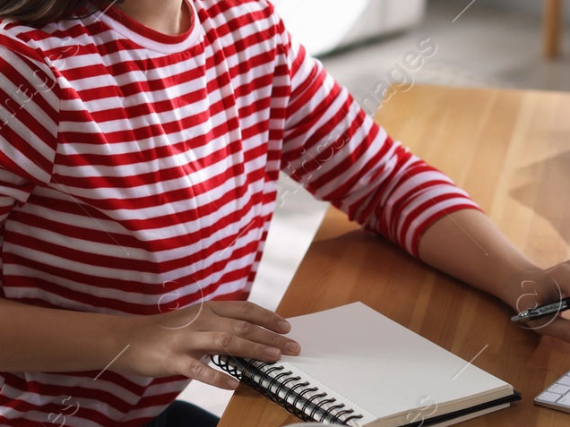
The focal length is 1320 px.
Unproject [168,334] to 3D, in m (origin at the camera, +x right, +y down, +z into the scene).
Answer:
(-0.08, 0.09, 0.98)

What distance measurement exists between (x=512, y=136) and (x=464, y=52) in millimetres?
2384

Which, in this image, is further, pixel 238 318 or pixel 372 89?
pixel 372 89

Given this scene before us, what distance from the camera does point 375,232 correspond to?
4.11 feet

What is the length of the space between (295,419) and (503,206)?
1.43 ft

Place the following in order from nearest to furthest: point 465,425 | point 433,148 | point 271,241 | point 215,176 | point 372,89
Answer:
point 465,425, point 215,176, point 433,148, point 271,241, point 372,89

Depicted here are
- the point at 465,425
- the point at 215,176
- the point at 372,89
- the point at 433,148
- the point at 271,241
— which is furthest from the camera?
the point at 372,89

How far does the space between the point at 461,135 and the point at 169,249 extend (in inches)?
19.1

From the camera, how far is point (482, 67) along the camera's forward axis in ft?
12.0

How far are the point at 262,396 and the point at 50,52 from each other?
1.02ft

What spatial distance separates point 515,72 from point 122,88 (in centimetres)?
270

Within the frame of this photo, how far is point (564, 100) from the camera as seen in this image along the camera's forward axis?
5.06 ft

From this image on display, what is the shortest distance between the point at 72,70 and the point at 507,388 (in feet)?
1.36

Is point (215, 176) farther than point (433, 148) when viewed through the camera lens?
No

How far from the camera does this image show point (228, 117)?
116cm

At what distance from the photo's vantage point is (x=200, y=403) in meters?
2.20

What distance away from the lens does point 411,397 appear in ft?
3.13

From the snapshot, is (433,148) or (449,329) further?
(433,148)

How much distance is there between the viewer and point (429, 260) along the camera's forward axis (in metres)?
1.18

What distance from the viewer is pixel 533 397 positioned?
3.23 ft

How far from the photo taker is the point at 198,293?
43.9 inches

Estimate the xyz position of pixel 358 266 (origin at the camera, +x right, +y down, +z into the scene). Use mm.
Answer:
(66, 48, 1196)

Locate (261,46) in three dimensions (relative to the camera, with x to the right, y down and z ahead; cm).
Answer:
(-2, -15, 121)
